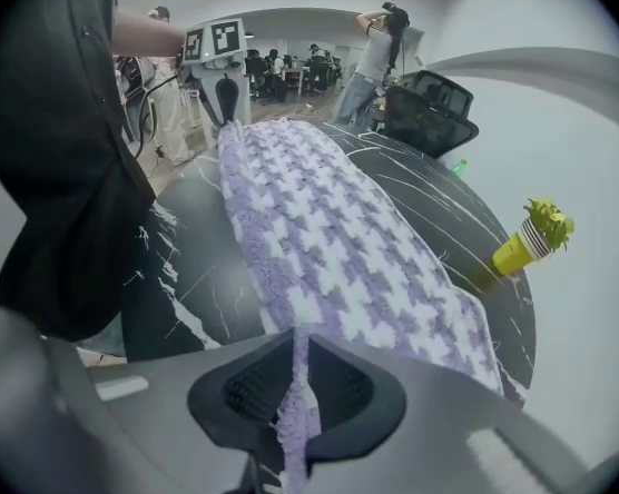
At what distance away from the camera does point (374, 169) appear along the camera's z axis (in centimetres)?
31.7

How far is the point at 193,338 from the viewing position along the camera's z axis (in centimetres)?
12.2

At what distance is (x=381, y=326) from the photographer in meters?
0.142

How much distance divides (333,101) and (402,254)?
4697 mm

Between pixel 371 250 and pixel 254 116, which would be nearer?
pixel 371 250

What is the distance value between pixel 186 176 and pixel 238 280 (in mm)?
232

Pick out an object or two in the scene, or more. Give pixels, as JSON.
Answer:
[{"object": "towel", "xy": [295, 401]}, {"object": "black office chair", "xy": [429, 107]}]

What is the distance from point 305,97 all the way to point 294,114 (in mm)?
1586

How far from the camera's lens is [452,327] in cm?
14.2

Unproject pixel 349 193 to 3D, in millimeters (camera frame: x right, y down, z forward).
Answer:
(59, -81, 241)

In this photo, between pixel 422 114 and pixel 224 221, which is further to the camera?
pixel 422 114

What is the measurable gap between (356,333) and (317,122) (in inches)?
21.30

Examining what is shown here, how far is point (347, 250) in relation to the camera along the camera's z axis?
0.609 feet

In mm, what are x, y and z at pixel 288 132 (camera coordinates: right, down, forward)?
(-47, -268, 349)

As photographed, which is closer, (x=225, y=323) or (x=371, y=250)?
(x=225, y=323)

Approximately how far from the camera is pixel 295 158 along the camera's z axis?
28.3 cm

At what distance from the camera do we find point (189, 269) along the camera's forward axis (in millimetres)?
158

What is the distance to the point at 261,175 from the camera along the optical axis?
0.251 m
